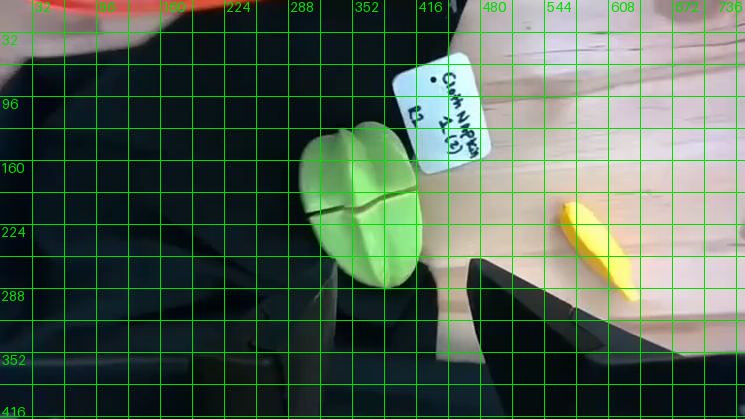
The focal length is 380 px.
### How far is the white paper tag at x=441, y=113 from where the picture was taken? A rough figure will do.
18 centimeters

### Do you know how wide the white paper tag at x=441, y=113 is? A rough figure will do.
4 centimeters

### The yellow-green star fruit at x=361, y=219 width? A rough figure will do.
5 centimeters

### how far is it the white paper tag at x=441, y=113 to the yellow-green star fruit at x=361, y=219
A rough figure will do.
6 centimeters

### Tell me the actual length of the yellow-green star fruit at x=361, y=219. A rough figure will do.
8 centimeters

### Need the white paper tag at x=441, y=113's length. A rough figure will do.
5 centimeters

